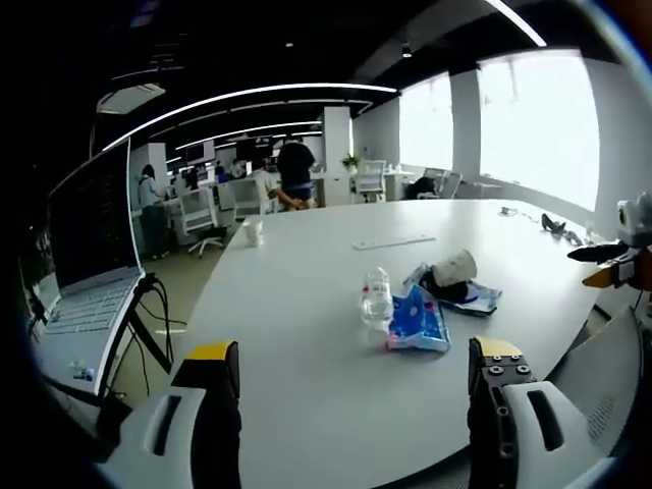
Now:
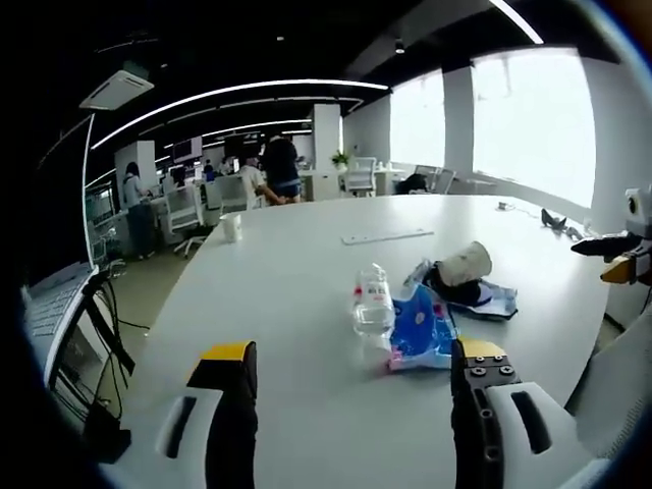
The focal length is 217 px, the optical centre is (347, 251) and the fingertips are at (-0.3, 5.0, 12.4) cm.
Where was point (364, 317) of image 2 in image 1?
[370, 309]
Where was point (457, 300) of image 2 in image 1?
[447, 298]
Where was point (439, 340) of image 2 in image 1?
[426, 328]
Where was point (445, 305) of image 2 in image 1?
[436, 302]
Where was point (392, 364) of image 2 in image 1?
[390, 344]
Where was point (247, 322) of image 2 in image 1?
[270, 316]
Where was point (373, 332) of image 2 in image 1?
[376, 320]
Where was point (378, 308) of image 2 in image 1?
[380, 302]
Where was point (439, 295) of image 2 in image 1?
[431, 294]
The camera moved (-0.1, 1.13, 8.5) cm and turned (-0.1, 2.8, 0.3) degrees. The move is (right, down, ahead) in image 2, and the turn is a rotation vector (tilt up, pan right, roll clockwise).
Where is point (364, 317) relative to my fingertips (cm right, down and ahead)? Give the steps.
In image 1: (370, 309)
Lens distortion: small
Without the rotation = (370, 309) rotated by (0.1, -2.8, -0.3) degrees = (360, 308)
Shift in y = 308 - 317 = -9 px, too small to triangulate
Depth by eye ≈ 26.4 cm
Right of the camera ≈ 2.2 cm
Down from the camera ≈ 8.3 cm
From the fingertips = (right, down, depth) - fingertips = (2.2, 8.3, 26.4) - (-0.3, 5.0, 12.4) = (2.5, 3.3, 14.0) cm
Is that point where the fingertips would close? no
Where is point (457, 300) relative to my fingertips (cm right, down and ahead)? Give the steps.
In image 1: (447, 298)
Lens distortion: too large to triangulate
Depth by eye ≈ 31.4 cm
Right of the camera ≈ 18.1 cm
Down from the camera ≈ 7.9 cm
From the fingertips = (right, down, depth) - fingertips = (18.1, 7.9, 31.4) - (-0.3, 5.0, 12.4) = (18.4, 2.9, 19.0) cm
Is that point where the fingertips would close? no
